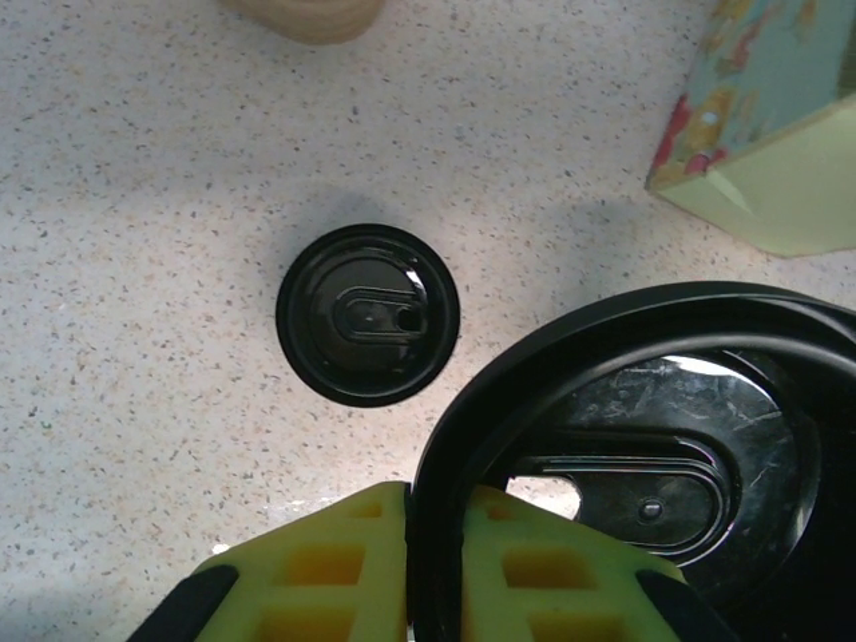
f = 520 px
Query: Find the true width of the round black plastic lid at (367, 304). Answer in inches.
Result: 3.5 in
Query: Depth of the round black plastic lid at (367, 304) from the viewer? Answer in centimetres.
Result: 27.0 cm
